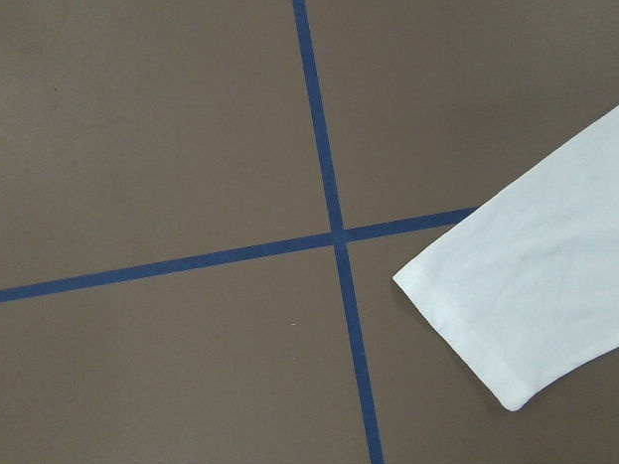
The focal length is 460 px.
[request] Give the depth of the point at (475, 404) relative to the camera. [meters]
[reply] 0.337m
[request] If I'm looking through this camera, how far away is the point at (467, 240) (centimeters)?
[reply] 34.2cm
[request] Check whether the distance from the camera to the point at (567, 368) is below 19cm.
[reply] No
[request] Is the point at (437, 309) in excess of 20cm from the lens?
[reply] Yes
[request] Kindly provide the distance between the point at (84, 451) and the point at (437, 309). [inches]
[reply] 11.5in
